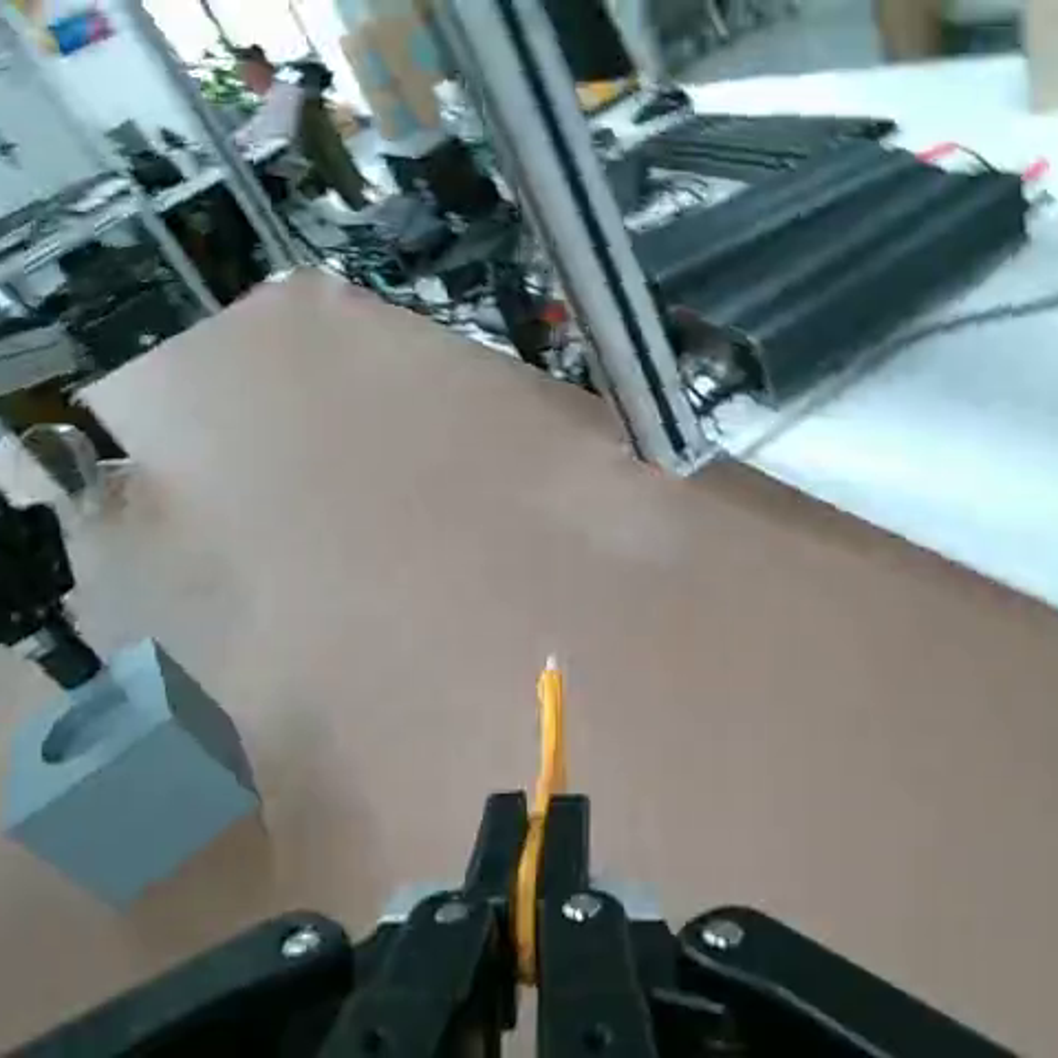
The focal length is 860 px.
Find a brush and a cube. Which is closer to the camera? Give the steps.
Brush: pixel (547, 752), depth ≈ 17.7 cm
Cube: pixel (128, 772), depth ≈ 42.3 cm
Depths: 17.7 < 42.3
Closer: brush
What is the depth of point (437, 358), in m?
0.897
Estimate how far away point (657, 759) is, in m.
0.394
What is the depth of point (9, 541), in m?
0.454
